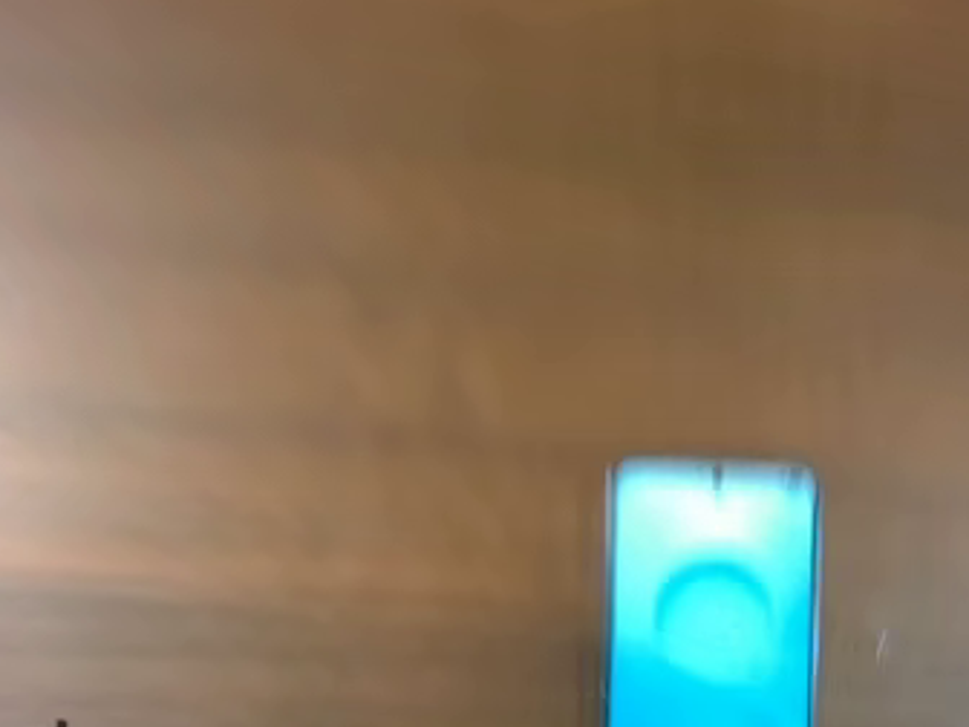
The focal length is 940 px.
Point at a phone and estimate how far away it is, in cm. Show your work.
Pixel: (713, 517)
Opposite edges: (605, 693), (812, 700)
Size in the image = sqrt((812 - 605)^2 + (700 - 693)^2) = 207 px
Actual size: about 6.9 cm
Depth = focal length * actual size / size in the image = 940 * 6.9 / 207 = 31.3 cm
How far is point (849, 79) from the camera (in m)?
0.326
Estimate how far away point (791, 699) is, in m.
0.302
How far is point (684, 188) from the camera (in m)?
0.314
